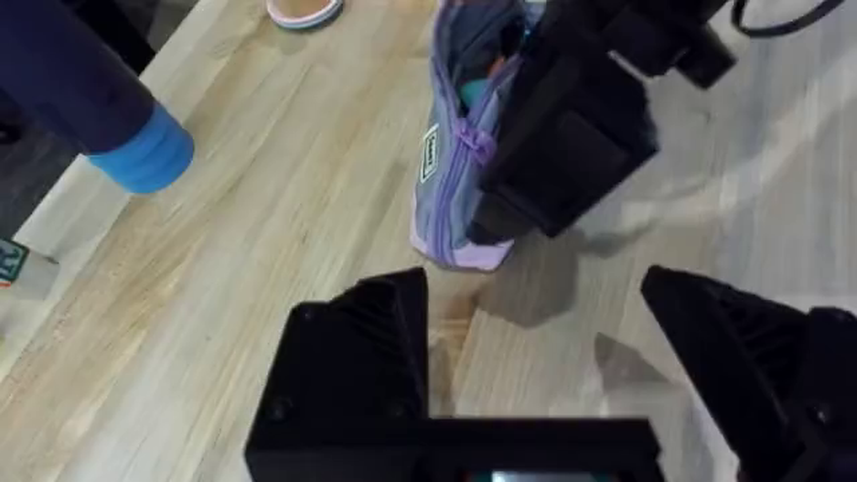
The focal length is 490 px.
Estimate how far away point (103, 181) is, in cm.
44.1
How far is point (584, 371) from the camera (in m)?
0.31
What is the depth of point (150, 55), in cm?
135.0
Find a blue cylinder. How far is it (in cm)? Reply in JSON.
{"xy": [141, 139], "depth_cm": 38.7}
